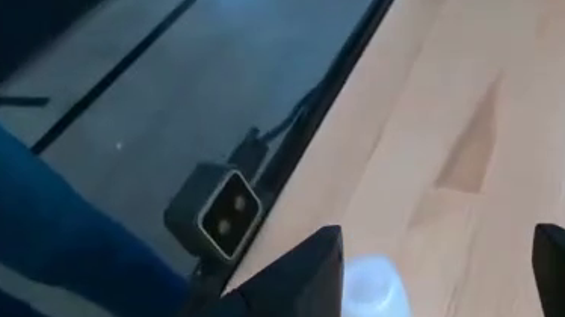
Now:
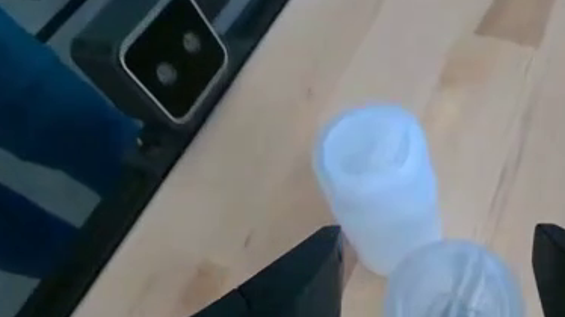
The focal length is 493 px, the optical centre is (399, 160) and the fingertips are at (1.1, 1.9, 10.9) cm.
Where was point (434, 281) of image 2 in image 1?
out of view
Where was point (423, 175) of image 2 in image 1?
[400, 297]
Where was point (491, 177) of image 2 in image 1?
[446, 295]
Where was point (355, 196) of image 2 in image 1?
[358, 315]
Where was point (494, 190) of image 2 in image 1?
[448, 304]
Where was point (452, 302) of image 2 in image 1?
out of view
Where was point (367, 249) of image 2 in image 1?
out of view
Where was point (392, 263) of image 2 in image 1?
out of view
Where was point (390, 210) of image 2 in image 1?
out of view
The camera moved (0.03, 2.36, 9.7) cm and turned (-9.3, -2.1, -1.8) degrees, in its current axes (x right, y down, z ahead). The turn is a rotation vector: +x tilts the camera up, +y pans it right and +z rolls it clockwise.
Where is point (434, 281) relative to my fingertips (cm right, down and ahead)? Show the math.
Same point in image 1: out of view, so can't triangulate
Depth by eye ≈ 11.1 cm
Right of the camera = (x - centre x) × depth / focal length = (434 - 399) × 11.1 / 493 = 0.8 cm
Down from the camera = (y - centre y) × depth / focal length = (281 - 160) × 11.1 / 493 = 2.7 cm
Offset = (right, down, depth) - fingertips = (0.8, 2.7, 11.1) - (1.1, 1.9, 10.9) = (-0.3, 0.8, 0.2) cm
Is that point where the fingertips would close? yes
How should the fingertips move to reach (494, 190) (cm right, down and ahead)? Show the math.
Same point in image 1: (448, 304)
Lens distortion: small
With the camera's turn undone = (448, 304) rotated by (9.3, 2.1, 1.8) degrees = (461, 222)
Shift in x = 461 - 494 = -33 px
Pixels from centre = 461 - 399 = 62 px
Depth = (focal length × move right - pixels from centre × move ahead) / shift = (493 × 0.03 - 62 × 9.7) / (-33) = (14.79 - 601.4) / (-33) = -586.61 / (-33) = 17.8 cm
Right of the camera = (x - centre x) × depth / focal length = (494 - 399) × 17.8 / 493 = 3.4 cm
Down from the camera = (y - centre y) × depth / focal length = (190 - 160) × 17.8 / 493 = 1.1 cm
Offset = (right, down, depth) - fingertips = (3.4, 1.1, 17.8) - (1.1, 1.9, 10.9) = (2.3, -0.8, 6.9) cm
Is that point where the fingertips would close? no
